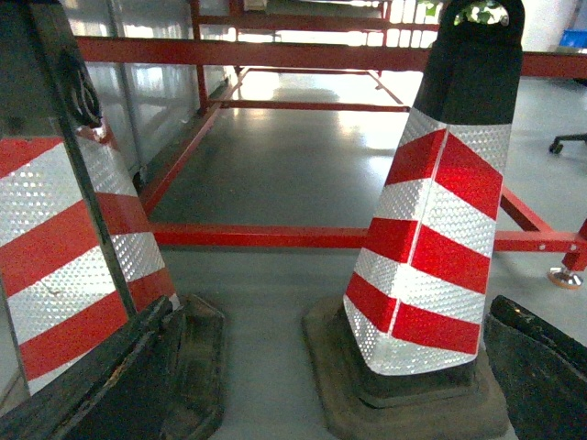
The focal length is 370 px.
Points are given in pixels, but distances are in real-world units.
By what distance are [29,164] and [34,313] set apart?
18.7 centimetres

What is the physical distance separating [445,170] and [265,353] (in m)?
0.497

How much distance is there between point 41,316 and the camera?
17.57 inches

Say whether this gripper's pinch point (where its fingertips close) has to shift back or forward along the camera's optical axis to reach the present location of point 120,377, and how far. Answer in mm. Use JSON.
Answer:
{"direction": "back", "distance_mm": 30}

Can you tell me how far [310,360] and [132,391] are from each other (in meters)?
0.705

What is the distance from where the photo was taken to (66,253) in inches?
16.51

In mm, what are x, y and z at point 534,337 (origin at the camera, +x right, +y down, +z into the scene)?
(52, 25, 83)

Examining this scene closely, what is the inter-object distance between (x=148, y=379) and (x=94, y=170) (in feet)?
1.384

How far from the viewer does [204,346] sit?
714 mm

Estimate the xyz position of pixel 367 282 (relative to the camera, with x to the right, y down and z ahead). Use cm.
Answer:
(11.2, 9.2, 63.7)

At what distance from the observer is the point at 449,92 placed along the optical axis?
0.458 meters

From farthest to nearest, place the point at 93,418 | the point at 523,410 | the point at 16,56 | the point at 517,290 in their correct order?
1. the point at 517,290
2. the point at 16,56
3. the point at 523,410
4. the point at 93,418

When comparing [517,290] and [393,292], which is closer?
[393,292]

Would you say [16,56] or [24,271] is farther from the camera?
[24,271]

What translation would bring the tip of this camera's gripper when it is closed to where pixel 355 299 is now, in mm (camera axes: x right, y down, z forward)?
(89, 107, 584)

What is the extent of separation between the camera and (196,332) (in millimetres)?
762

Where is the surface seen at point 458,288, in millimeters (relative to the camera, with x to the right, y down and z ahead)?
(237, 90, 563)

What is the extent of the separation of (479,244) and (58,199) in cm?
54.7

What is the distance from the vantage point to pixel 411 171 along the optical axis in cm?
53.4

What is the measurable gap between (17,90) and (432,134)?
45.9cm

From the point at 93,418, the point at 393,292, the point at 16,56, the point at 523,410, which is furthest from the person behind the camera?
the point at 393,292

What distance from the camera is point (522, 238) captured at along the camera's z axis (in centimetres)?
94.4

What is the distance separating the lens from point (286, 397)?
671mm

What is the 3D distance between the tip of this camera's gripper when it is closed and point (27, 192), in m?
0.423

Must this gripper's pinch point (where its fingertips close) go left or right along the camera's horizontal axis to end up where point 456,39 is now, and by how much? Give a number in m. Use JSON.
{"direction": "right", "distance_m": 0.176}

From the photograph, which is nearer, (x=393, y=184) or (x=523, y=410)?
(x=523, y=410)

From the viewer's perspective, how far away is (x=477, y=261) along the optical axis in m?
0.552
